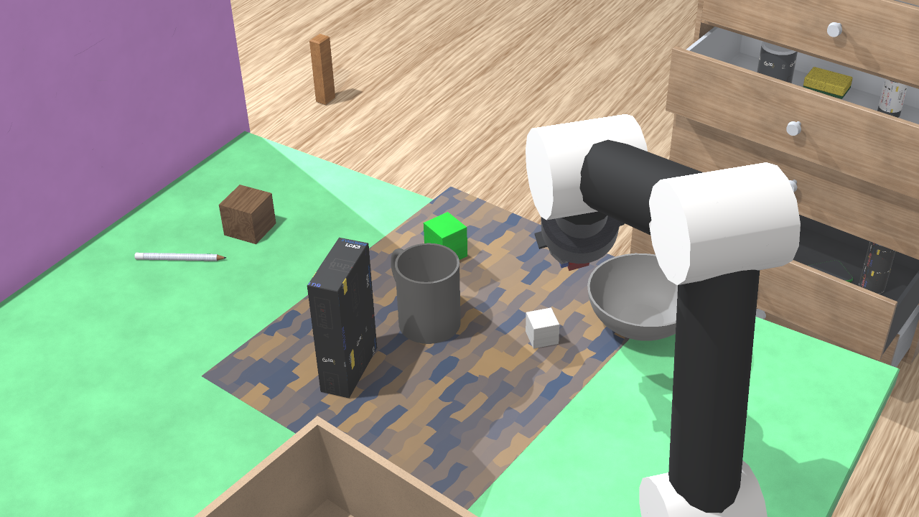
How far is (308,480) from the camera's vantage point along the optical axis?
4.009 feet

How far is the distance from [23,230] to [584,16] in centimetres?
258.8

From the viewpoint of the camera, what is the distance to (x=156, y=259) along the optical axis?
5.253ft

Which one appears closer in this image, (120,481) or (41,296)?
(120,481)

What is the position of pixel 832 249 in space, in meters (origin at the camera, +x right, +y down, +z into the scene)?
(0.817, -0.020, 2.549)

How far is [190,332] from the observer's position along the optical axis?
1.487 m

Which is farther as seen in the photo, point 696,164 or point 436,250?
point 696,164

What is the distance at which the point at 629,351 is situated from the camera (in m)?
1.446

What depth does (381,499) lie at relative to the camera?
118.7cm

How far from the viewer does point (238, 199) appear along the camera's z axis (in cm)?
162.1

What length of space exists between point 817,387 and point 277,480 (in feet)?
2.142

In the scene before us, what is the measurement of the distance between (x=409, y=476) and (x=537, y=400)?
0.286 metres

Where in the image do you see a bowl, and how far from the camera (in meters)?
(634, 297), 1.517 meters

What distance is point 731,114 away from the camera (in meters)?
2.313

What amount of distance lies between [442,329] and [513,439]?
187 millimetres

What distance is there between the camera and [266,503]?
117.7 cm

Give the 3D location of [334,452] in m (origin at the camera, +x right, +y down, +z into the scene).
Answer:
(-0.129, 0.200, 1.201)

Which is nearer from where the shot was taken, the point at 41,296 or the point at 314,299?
the point at 314,299

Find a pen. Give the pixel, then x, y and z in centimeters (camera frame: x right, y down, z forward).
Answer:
(178, 256), at (-38.6, -0.2, 159.7)
